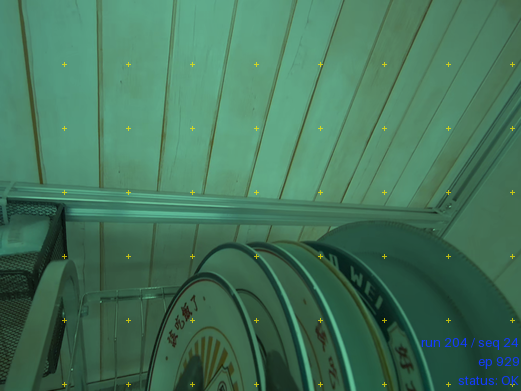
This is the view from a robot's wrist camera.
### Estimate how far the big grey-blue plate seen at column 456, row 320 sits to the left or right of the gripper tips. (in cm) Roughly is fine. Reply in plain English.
16 cm right, roughly.

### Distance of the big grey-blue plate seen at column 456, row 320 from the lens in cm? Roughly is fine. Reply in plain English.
19 cm.

